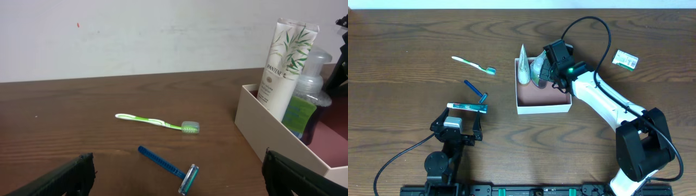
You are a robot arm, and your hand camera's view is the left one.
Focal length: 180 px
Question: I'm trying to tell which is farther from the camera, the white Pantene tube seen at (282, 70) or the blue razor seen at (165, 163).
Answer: the blue razor

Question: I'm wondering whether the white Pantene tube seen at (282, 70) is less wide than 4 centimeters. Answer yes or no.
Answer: no

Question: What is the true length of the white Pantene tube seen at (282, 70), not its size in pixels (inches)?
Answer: 5.0 inches

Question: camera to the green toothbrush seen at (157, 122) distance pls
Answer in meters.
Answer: 0.374 meters

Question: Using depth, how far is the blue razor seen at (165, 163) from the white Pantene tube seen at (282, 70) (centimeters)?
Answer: 22.5 centimeters

